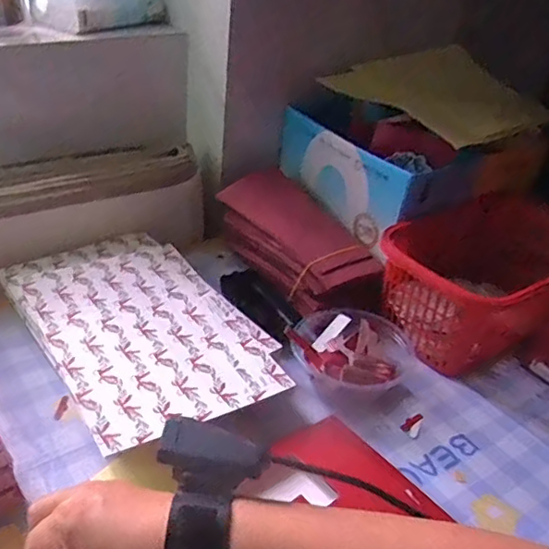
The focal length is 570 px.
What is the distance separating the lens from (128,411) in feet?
1.464

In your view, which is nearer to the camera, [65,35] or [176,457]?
[176,457]

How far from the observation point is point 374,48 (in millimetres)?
816

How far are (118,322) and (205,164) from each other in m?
0.298

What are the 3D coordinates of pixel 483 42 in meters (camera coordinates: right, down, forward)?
(0.337, -0.371, 1.016)

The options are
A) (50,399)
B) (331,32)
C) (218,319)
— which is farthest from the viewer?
(331,32)

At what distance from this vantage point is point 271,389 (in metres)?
0.485

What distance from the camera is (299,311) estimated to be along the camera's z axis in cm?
63.7

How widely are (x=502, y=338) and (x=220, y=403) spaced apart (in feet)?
1.068

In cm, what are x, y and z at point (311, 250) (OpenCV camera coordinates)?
(3.9, -2.3, 63.3)

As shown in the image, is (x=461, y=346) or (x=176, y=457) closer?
(x=176, y=457)

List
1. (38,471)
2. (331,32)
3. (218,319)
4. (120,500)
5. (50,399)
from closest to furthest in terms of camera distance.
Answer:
(120,500) → (38,471) → (50,399) → (218,319) → (331,32)

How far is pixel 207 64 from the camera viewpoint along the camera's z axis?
0.708 metres

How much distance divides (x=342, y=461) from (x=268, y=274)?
0.878ft

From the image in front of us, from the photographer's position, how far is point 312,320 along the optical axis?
0.628 metres

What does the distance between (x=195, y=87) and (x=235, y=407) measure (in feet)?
1.448

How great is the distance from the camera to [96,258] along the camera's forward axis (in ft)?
2.066

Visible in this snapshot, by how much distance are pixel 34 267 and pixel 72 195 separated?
0.090 meters

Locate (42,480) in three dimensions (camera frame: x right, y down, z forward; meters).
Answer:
(-0.188, 0.166, 0.432)

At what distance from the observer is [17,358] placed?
1.790 feet

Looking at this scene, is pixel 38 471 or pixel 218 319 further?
pixel 218 319

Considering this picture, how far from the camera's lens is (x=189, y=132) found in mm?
777

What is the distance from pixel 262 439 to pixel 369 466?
0.107 m
